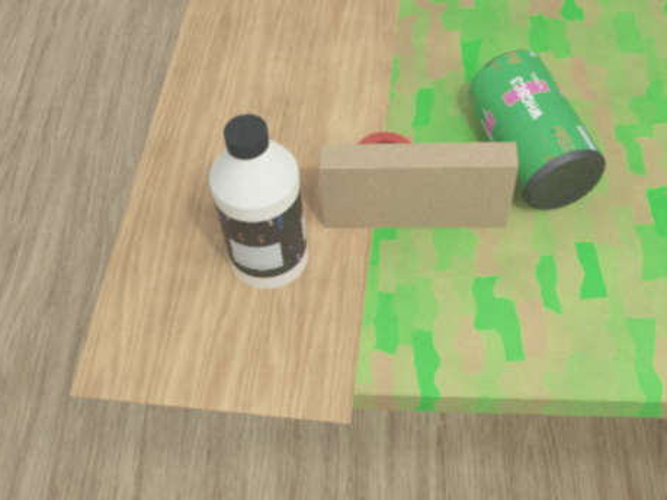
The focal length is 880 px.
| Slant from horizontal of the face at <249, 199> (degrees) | 57 deg |
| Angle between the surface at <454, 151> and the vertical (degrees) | 90 deg |
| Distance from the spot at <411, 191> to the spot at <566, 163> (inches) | 4.5 in |
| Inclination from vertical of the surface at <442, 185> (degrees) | 0 deg |
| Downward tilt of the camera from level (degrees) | 55 deg |
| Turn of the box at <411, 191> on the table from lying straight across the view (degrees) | 2 deg |
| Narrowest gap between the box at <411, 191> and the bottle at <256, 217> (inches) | 0.8 in |
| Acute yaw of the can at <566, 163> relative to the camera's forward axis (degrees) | 13 deg |
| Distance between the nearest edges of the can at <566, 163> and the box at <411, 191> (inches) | 0.2 in |
